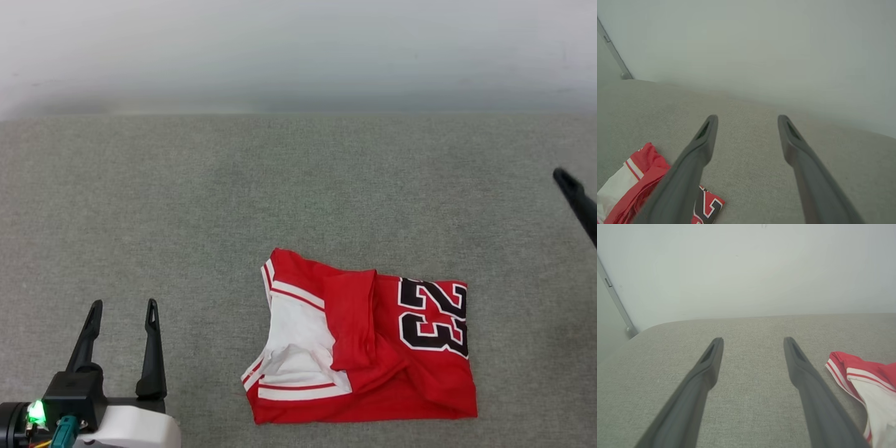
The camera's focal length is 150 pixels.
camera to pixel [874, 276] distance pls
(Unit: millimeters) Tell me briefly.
Approximately 516 millimetres.
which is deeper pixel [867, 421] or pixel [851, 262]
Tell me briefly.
pixel [851, 262]
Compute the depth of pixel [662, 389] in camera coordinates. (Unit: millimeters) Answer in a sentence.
It's roughly 255 millimetres from the lens.
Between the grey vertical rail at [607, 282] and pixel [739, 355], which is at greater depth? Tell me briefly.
The grey vertical rail at [607, 282].
